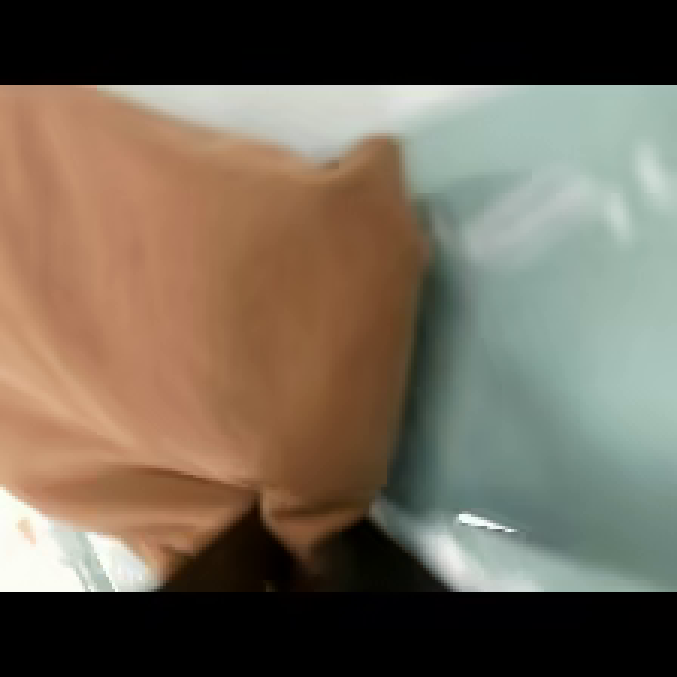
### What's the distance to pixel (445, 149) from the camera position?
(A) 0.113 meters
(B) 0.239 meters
(A) 0.113 meters

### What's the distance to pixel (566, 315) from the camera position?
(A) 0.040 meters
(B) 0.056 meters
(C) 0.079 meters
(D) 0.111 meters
(D) 0.111 meters

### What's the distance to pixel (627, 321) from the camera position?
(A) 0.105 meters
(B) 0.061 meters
(A) 0.105 meters

